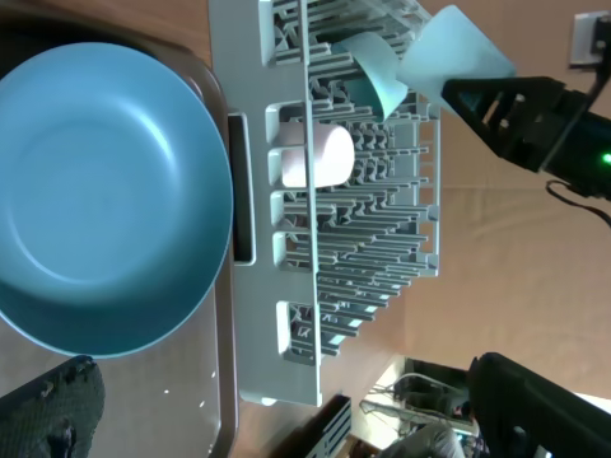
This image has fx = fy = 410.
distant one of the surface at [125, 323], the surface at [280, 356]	The surface at [280, 356].
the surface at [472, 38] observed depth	36.2 cm.
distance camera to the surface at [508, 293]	87.5 cm.
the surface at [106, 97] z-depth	29.1 cm.
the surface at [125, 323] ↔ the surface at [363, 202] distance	46.4 cm.
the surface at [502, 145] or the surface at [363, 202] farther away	The surface at [363, 202].
